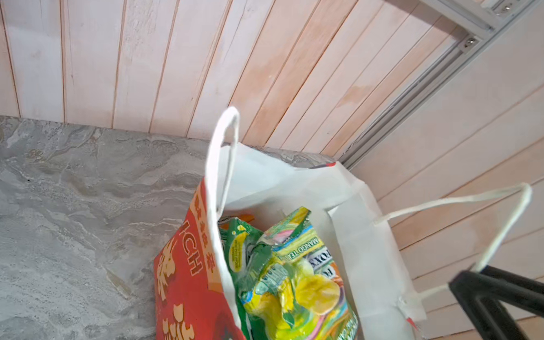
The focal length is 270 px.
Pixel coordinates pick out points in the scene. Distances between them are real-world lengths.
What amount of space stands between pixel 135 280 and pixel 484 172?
0.682 m

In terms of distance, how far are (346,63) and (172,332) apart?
0.554 metres

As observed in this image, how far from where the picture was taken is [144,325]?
0.321m

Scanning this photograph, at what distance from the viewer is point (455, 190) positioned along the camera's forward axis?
26.30 inches

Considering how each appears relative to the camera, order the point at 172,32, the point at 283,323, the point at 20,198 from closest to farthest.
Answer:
the point at 283,323 < the point at 20,198 < the point at 172,32

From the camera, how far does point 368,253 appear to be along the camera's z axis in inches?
10.45

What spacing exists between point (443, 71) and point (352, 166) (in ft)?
0.915

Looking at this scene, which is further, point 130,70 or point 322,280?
point 130,70

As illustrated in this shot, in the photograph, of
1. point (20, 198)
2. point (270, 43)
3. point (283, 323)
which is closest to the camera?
point (283, 323)

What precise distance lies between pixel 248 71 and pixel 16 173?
0.409 m

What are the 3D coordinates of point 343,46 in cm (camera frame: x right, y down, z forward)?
(12.3, -20.9, 57.4)

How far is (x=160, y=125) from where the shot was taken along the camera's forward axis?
52.4 cm

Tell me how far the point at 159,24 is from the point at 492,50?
625 millimetres

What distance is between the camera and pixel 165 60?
1.454ft

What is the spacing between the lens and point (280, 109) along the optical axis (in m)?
0.628

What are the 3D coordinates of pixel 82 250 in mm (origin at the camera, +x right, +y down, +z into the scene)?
(-265, 104, 333)

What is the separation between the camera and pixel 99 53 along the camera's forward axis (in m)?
0.392

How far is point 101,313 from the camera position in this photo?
302mm

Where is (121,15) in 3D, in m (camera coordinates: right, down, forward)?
(-0.210, -0.199, 0.374)

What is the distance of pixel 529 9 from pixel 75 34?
2.484ft

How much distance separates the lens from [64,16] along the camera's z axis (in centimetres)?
34.3

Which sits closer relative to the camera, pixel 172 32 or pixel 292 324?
pixel 292 324

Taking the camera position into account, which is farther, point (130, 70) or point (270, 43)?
point (270, 43)
